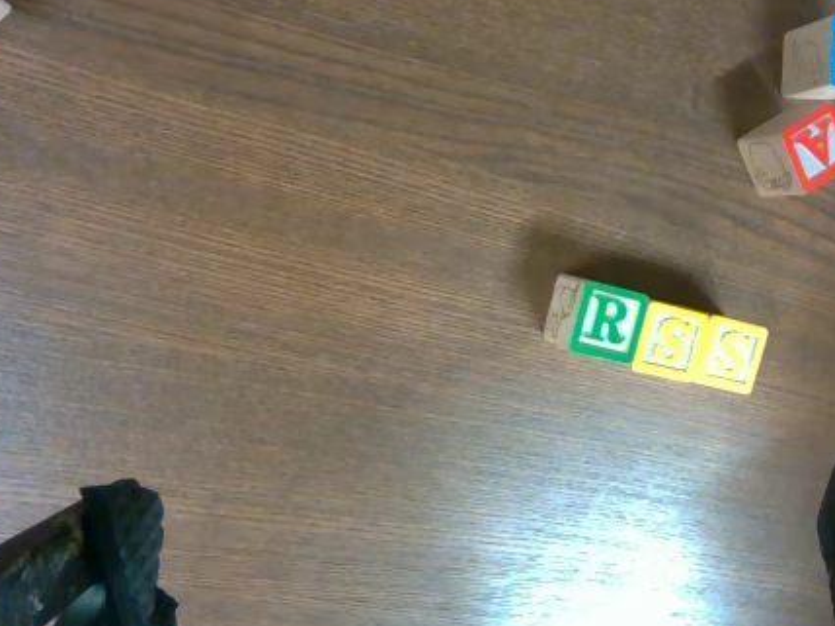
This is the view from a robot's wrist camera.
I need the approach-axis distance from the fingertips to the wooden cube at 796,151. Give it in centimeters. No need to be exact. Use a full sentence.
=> The forward distance from the fingertips along the gripper's axis to the wooden cube at 796,151 is 20 cm.
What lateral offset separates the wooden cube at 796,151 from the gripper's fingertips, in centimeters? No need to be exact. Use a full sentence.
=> In the left-right direction, the wooden cube at 796,151 is displaced from the claw by 14 cm to the right.
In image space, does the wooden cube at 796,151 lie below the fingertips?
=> No.
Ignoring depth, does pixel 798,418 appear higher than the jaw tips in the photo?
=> Yes.
